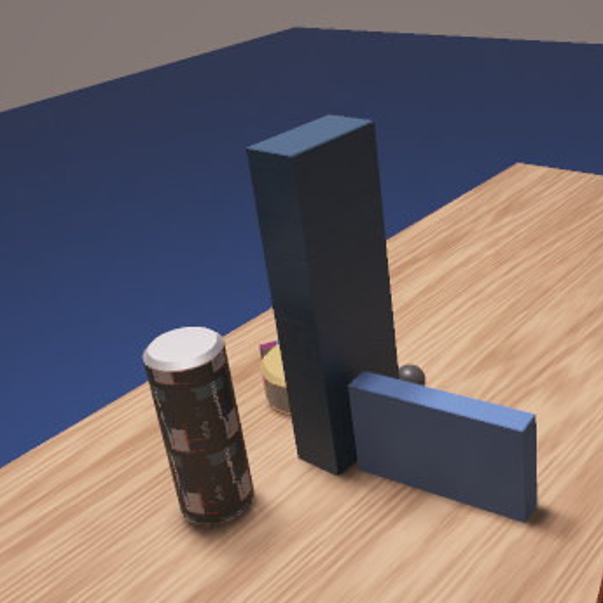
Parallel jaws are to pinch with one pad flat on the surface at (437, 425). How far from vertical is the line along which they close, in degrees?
90°
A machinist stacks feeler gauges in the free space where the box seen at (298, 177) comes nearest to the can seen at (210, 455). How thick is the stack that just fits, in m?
0.04 m
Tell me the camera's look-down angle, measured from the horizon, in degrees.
27°
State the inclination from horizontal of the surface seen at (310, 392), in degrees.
90°
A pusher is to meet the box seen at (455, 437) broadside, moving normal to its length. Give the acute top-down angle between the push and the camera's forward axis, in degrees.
36°
